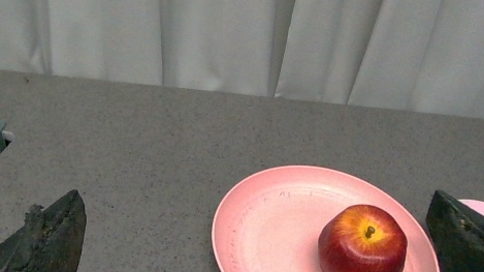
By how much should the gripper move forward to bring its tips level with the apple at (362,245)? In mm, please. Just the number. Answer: 185
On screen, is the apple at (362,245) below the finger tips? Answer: yes
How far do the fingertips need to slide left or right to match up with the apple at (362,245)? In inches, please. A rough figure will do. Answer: right by 5
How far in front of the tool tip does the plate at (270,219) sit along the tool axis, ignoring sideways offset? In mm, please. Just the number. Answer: 280
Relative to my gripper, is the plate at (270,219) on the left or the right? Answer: right
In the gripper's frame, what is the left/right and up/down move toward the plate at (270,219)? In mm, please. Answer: right by 56, then down by 262
